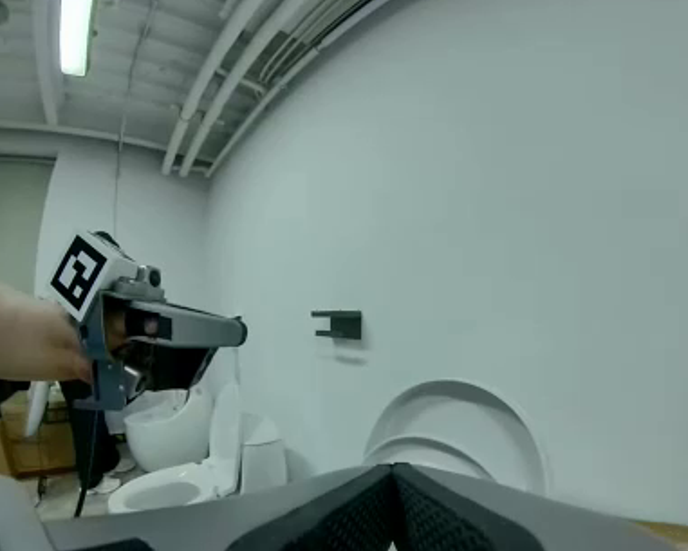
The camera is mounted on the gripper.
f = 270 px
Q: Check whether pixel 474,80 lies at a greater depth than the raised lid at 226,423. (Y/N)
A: N
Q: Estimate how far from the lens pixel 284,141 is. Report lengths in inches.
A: 61.5 in
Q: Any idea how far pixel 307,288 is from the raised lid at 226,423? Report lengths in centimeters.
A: 66.7 cm
